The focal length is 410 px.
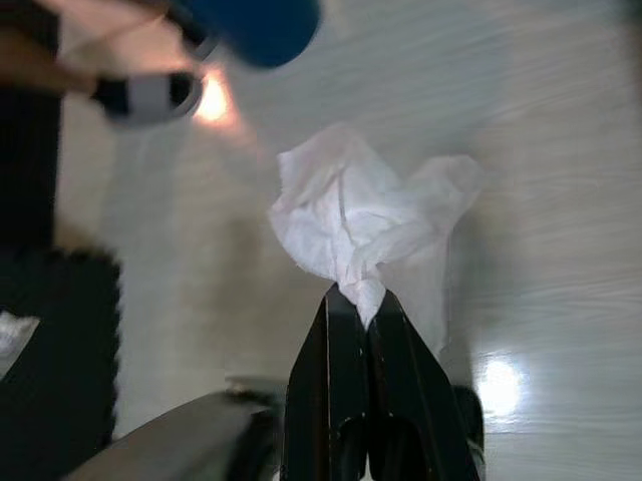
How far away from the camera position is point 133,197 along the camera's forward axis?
918mm

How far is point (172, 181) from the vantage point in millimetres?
886

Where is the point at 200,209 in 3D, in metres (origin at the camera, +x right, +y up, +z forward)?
(-0.253, 0.054, 0.845)

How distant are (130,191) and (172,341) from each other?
14.04 inches

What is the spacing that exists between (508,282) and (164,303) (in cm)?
65.4

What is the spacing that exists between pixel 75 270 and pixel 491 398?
79.6cm

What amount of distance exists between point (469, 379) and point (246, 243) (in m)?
0.46

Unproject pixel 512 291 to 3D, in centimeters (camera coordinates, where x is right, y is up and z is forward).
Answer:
(27.4, -8.0, 58.3)

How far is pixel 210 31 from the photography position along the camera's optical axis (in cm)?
77.8

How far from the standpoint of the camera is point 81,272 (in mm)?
831

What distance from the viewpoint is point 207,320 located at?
0.80 metres

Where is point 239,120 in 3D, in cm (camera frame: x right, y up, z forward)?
(-17.2, 24.0, 84.7)

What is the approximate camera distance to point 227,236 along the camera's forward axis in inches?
32.02

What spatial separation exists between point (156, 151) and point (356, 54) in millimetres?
486

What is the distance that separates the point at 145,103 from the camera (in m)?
0.91

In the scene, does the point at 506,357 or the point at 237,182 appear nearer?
the point at 506,357

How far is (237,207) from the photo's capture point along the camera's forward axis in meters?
0.82

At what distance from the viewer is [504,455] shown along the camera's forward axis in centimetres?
54.1

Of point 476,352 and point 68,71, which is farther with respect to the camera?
point 68,71

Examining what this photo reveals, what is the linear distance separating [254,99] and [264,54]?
92 mm

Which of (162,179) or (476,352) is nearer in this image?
(476,352)
